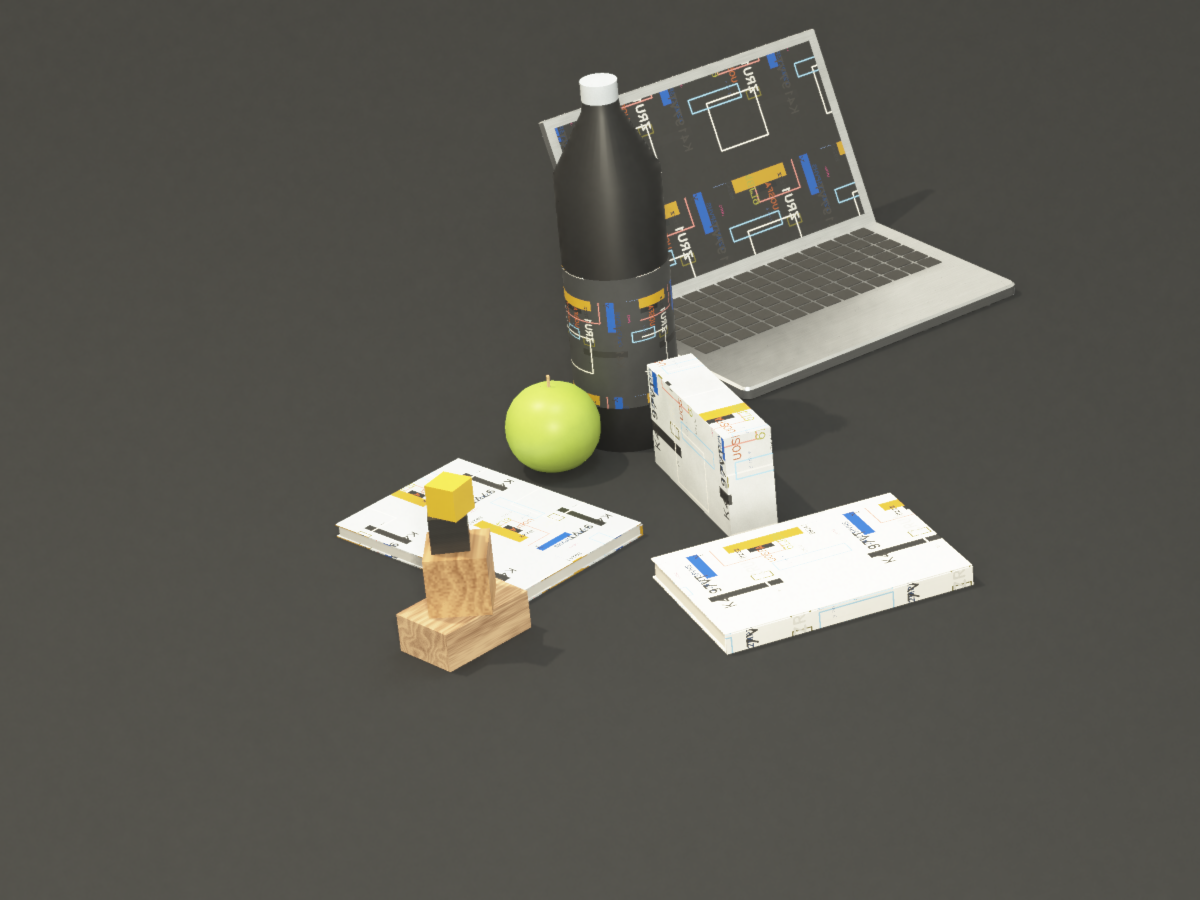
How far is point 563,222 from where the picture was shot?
3184 millimetres

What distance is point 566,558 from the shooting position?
3070 mm

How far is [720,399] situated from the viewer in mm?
3118

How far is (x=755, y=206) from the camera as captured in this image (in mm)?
3542

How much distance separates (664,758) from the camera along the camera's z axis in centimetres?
280.8

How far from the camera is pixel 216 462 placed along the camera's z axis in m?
3.303

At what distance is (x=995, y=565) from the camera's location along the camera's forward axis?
302.1 centimetres

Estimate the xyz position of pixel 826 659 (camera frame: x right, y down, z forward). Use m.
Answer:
(0.167, 0.155, 2.915)

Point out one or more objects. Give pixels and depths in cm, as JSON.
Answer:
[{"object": "book", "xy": [811, 572], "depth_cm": 300.2}]

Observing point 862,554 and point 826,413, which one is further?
point 826,413

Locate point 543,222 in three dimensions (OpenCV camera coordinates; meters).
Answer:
(-0.053, -0.213, 3.701)

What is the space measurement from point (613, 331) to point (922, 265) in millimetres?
415

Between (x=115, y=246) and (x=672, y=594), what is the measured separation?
93.4 centimetres

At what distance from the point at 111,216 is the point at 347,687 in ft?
3.274

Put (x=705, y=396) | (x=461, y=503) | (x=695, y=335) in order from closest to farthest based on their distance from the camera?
(x=461, y=503), (x=705, y=396), (x=695, y=335)

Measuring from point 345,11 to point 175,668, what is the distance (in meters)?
1.434

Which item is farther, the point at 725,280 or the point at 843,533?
the point at 725,280

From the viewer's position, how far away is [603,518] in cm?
312.5
